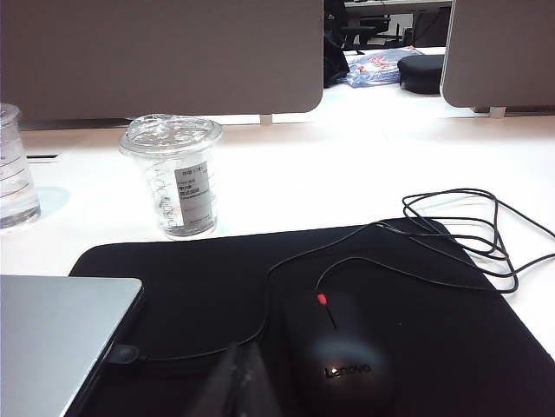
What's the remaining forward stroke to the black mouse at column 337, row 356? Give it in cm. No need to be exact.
approximately 9 centimeters
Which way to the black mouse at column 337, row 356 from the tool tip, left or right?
right
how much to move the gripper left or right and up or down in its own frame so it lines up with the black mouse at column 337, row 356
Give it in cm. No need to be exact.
4 centimeters right; 11 centimeters down
